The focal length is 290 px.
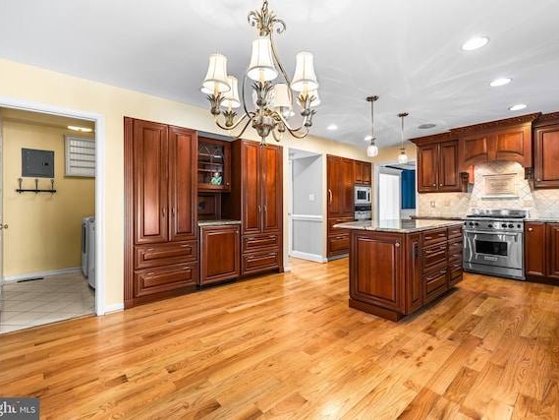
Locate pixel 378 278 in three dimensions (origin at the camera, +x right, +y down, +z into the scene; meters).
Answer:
(1.00, 0.69, 2.88)

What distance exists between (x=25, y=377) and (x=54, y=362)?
19cm

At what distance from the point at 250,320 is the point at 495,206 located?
180 inches

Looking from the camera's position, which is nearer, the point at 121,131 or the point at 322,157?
the point at 121,131

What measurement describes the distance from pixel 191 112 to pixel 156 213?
1389 mm

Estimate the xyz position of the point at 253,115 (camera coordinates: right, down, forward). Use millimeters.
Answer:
(-181, -677, 2065)

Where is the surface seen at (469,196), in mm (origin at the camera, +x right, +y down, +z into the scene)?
(3424, -248, 5102)

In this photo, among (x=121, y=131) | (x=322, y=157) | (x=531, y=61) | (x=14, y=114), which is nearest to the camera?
(x=531, y=61)

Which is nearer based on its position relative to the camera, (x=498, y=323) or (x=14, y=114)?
(x=498, y=323)

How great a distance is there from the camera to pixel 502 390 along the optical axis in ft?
5.63

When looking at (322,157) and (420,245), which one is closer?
(420,245)

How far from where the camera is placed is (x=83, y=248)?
4.71 meters

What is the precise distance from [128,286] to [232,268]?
134 centimetres

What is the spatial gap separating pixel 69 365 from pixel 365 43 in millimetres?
3288

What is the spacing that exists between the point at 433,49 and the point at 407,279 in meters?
2.02

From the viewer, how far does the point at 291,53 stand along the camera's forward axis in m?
2.45

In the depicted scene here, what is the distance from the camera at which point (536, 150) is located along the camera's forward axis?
4255 mm

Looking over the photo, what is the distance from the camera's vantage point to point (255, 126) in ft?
6.73

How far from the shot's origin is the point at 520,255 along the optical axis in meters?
4.14

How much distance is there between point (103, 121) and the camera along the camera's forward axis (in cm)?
308

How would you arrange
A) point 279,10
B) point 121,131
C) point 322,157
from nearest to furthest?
point 279,10 < point 121,131 < point 322,157

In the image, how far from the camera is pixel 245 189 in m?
4.28

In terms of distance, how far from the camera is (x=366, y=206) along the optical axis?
21.6 ft
